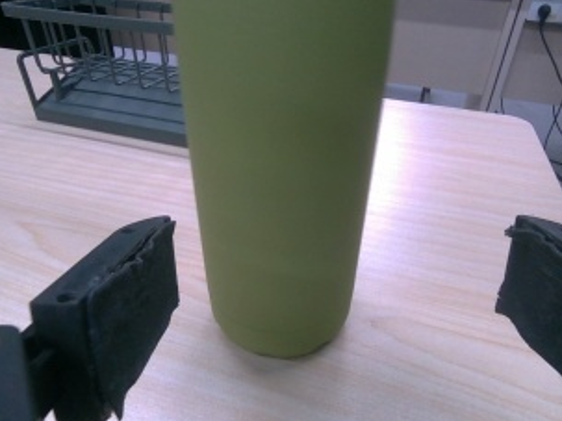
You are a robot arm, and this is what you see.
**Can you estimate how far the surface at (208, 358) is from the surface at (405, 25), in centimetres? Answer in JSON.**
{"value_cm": 151.5}

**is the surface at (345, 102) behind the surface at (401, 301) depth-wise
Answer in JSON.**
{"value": false}

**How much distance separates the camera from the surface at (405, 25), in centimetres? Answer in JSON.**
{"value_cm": 142.1}

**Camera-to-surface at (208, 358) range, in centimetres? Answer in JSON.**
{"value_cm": 18.8}

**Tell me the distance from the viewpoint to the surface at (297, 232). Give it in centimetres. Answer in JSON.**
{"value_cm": 14.3}

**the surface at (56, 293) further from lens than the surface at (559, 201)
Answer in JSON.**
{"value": false}

